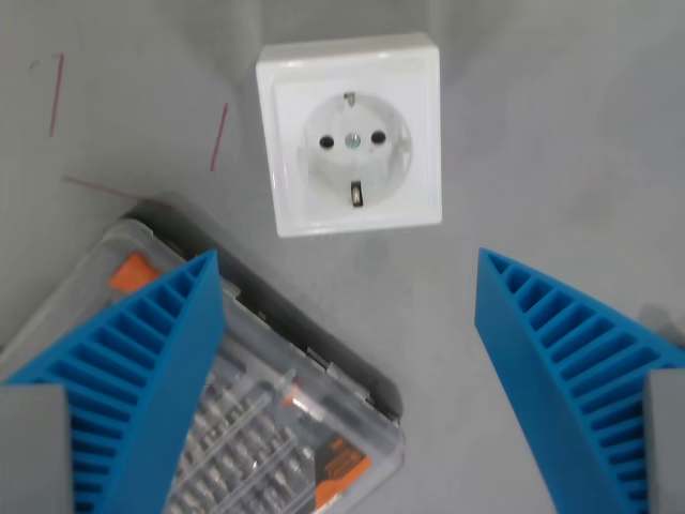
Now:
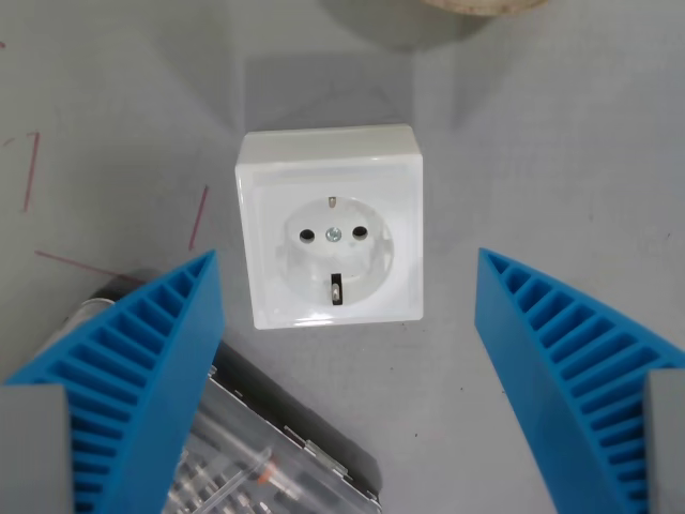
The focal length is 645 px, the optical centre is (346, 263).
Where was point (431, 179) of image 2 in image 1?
[447, 92]
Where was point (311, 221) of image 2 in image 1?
[330, 126]
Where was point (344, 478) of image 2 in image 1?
[366, 400]
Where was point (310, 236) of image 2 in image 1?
[330, 143]
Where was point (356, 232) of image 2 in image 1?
[375, 138]
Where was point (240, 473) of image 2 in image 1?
[265, 395]
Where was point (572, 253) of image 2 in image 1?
[587, 166]
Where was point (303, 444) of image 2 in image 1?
[326, 367]
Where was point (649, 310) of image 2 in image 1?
[665, 224]
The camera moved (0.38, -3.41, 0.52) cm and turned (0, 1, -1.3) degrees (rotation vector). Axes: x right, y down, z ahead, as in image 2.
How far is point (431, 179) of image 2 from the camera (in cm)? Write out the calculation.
In image 1: (447, 92)
Lens distortion: small
Corrected for the turn = (447, 92) rotated by (0, -1, 1.3) degrees = (439, 95)
Disparity in y = 95 - 179 = -84 px
Pixels from centre = 95 - 263 = -168 px
Depth = (focal length * move down - pixels from centre * move ahead) / disparity = (645 * (-3.41) - (-168) * 0.52) / (-84) = (-2199.45 - (-87.36)) / (-84) = -2112.09 / (-84) = 25.1 cm
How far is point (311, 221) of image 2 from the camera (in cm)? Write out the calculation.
In image 1: (330, 126)
Lens distortion: small
Corrected for the turn = (330, 126) rotated by (0, -1, 1.3) degrees = (322, 125)
Disparity in y = 125 - 221 = -96 px
Pixels from centre = 125 - 263 = -138 px
Depth = (focal length * move down - pixels from centre * move ahead) / disparity = (645 * (-3.41) - (-138) * 0.52) / (-96) = (-2199.45 - (-71.76)) / (-96) = -2127.69 / (-96) = 22.2 cm
